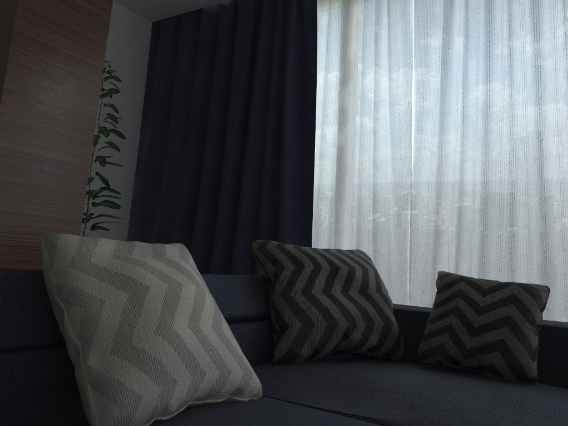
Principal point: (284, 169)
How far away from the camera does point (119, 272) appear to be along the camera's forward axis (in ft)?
3.59

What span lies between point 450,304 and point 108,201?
6.77 ft

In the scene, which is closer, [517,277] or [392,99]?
[517,277]

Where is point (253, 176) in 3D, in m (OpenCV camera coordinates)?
(-0.20, 0.05, 3.28)

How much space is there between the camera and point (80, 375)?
0.94 m

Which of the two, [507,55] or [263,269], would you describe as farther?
[507,55]

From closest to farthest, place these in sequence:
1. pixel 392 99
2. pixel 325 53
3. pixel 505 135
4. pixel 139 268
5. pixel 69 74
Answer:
pixel 139 268 < pixel 69 74 < pixel 505 135 < pixel 392 99 < pixel 325 53

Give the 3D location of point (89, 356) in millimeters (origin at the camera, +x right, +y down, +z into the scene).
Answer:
(-377, 363, 950)

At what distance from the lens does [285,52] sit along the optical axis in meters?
3.30

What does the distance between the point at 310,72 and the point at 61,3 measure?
1.54 metres

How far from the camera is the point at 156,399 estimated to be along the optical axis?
960mm

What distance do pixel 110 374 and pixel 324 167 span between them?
2.27 meters

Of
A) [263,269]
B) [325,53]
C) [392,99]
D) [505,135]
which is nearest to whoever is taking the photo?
[263,269]

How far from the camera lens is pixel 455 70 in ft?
9.17

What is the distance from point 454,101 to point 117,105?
2.46 m

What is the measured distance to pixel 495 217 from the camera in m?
2.52

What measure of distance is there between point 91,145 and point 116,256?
136 centimetres

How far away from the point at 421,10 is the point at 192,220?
207cm

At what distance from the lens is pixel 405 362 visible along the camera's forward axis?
192 cm

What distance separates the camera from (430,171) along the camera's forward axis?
277 cm

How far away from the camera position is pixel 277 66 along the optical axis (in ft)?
11.0

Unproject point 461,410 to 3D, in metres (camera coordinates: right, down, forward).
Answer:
(0.44, 0.60, 1.21)

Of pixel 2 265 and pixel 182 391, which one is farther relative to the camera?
pixel 2 265
